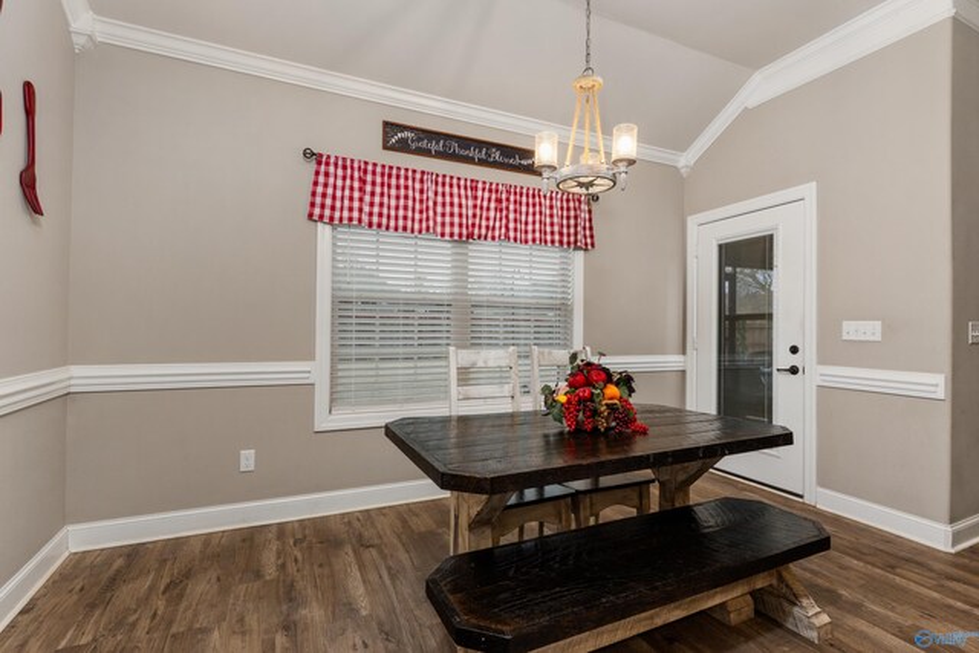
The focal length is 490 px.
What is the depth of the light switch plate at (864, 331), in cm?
295.9
